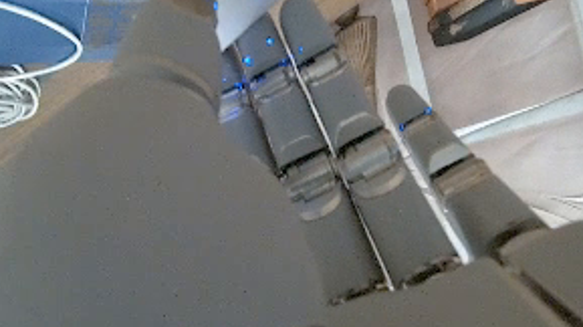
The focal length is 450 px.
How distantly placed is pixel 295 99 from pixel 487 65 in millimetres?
402

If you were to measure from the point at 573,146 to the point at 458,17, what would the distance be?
0.551 ft

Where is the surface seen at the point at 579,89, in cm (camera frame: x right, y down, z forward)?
(27.0, -6.3, 42.0)

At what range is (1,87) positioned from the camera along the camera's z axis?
1.552 ft

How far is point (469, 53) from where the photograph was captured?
0.483 m

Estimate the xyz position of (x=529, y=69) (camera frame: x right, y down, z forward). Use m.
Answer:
(0.237, -0.085, 0.447)

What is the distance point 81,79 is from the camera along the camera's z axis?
56.8 cm

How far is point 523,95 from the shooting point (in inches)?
17.81

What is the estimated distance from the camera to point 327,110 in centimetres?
13.2

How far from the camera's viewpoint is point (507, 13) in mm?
455

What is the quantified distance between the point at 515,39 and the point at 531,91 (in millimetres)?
51

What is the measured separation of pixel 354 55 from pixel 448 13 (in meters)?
0.123

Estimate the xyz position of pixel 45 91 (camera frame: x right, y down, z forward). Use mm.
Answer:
(-313, -83, 577)

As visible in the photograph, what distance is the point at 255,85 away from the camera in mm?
141

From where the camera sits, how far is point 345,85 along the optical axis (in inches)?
5.32

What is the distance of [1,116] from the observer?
0.524m
